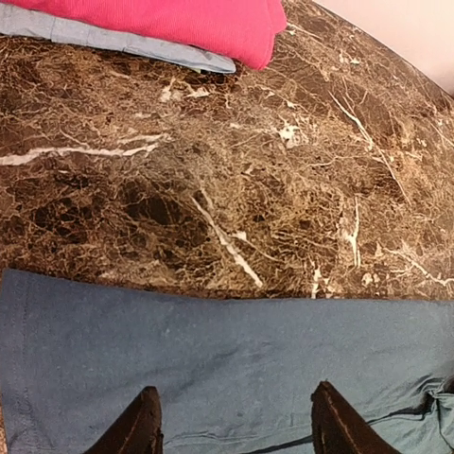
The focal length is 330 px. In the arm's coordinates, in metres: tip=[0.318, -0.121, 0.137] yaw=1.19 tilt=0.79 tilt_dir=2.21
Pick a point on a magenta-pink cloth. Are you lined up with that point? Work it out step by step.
Magenta-pink cloth: pixel (236, 28)
Going straight down, the gripper lands at: (149, 350)
Offset right in the image ≈ 0.036 m
Offset up in the image ≈ 0.225 m
Image right, in the arm's axes = (cos(yaw), sin(yaw)) = (cos(1.19), sin(1.19)) = (0.372, 0.928)
Image up, in the arm's axes = (-sin(yaw), cos(yaw)) = (-0.928, 0.372)
Move = offset right · image right + offset up · image up = 0.036 · (0.372, 0.928) + 0.225 · (-0.928, 0.372) = (-0.195, 0.117) m
Goal = tip + move = (0.318, -0.121) + (-0.195, 0.117) = (0.123, -0.004) m
Distance to move = √((-0.195)² + 0.117²) = 0.227 m
Lined up (within 0.02 m)? 0.227 ≥ 0.02, so no
